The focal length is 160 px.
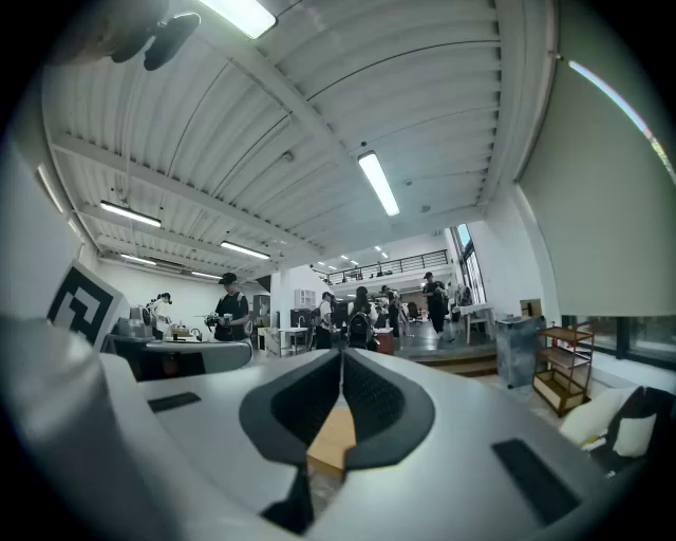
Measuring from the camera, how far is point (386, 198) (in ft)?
6.21

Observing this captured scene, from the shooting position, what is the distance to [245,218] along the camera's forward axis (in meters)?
2.39

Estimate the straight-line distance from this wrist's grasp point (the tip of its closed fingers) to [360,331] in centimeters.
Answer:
216.0

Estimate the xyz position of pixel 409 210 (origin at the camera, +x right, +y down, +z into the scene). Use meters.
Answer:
(1.250, -1.132, 2.714)

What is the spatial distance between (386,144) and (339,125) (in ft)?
1.83

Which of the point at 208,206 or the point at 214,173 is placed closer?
the point at 214,173

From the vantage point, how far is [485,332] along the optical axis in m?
2.83

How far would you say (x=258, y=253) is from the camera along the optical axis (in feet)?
11.11

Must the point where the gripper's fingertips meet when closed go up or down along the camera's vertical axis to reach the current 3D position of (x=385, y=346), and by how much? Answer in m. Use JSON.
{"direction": "down", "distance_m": 1.299}

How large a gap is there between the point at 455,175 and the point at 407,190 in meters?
0.77

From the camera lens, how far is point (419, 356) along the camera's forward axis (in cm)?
253.2

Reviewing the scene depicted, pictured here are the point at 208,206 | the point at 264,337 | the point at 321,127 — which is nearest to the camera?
the point at 321,127

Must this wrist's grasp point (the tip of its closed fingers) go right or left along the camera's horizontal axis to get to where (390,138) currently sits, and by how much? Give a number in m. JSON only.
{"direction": "right", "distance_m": 0.533}

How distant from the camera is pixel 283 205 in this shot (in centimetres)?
236.6

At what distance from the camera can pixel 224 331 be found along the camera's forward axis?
159.6cm

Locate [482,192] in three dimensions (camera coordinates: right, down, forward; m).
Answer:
(2.431, -1.374, 2.066)

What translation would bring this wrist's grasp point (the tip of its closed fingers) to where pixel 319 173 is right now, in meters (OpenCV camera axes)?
(-0.269, -1.305, 1.734)

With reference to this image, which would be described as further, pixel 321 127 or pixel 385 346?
pixel 385 346

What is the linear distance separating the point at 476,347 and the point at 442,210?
2608 millimetres

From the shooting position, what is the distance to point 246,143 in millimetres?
1263

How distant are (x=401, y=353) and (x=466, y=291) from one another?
188.4cm

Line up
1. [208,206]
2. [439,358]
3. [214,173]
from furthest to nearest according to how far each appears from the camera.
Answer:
[439,358], [208,206], [214,173]

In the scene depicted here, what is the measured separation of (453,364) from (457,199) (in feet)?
9.22

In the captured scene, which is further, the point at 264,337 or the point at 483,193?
the point at 264,337

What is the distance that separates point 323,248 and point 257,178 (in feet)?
8.29

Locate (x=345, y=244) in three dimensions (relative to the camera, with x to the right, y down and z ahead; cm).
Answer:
(11.3, -66.9, 382.4)

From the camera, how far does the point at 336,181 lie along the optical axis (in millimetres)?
1983
